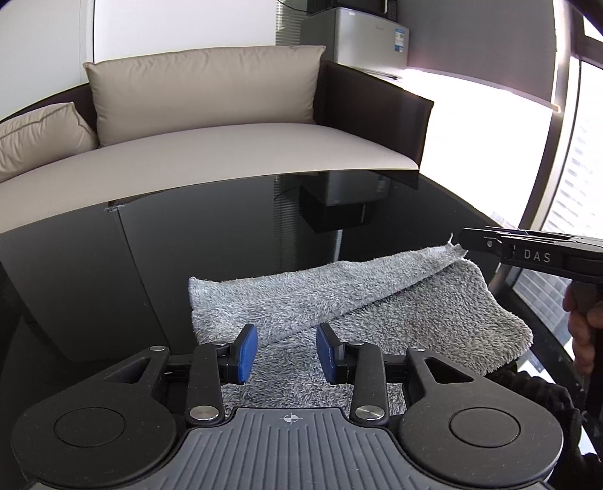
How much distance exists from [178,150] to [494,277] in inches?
29.06

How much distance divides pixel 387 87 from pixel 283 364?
0.928 meters

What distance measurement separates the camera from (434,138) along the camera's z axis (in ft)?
4.055

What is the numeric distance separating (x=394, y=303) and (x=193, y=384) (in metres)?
0.181

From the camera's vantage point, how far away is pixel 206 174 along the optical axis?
0.525m

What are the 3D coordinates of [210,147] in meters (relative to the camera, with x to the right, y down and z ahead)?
(-0.206, -0.310, 0.683)

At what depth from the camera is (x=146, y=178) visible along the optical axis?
1.698ft

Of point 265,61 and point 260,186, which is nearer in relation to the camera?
point 260,186

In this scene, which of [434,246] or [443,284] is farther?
[434,246]

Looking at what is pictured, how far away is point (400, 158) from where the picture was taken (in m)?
0.737

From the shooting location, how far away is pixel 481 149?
983mm

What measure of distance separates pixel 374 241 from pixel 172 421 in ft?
0.910

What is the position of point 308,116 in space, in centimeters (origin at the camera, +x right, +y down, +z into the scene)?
(8.3, -62.4, 107.3)

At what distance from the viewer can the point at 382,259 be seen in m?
0.263

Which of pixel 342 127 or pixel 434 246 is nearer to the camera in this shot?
pixel 434 246

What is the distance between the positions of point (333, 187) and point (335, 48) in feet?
3.690

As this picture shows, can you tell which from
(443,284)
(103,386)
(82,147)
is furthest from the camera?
(82,147)

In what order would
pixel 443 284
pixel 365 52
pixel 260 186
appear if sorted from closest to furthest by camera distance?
pixel 443 284 < pixel 260 186 < pixel 365 52

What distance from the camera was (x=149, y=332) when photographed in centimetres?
19.3

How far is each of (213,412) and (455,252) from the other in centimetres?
28.1

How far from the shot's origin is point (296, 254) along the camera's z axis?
0.273m

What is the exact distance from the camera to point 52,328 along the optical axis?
18.3cm

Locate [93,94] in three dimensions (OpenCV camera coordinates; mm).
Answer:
(-750, -655, 735)
